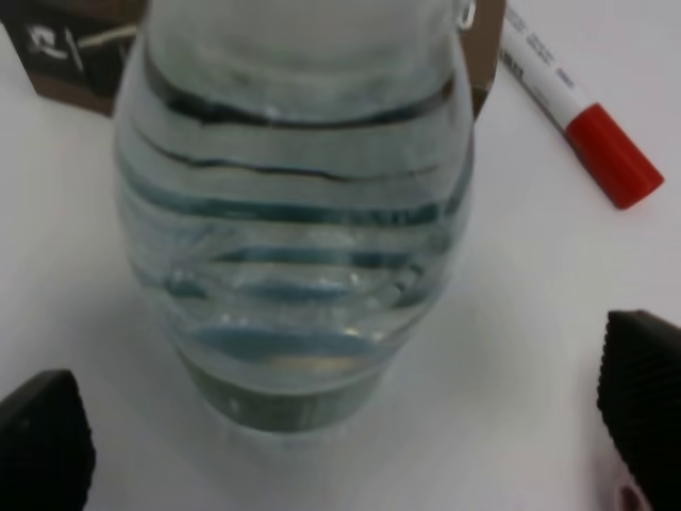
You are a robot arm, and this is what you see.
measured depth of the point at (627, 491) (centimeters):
18.2
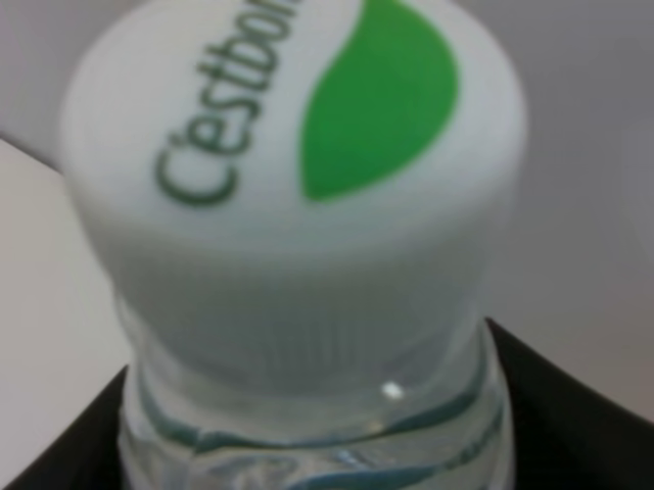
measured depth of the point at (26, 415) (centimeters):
26.0
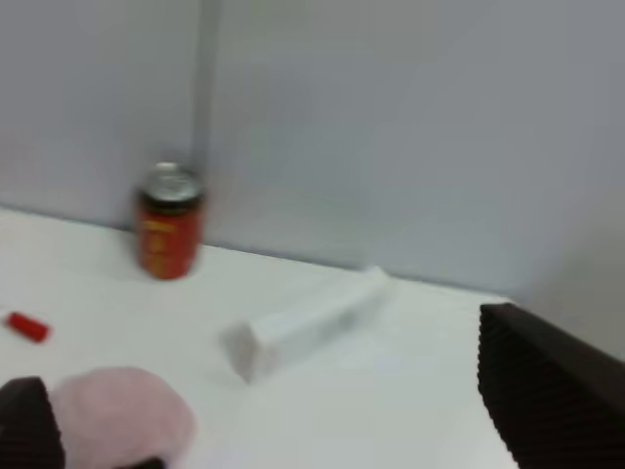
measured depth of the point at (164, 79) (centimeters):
52.9
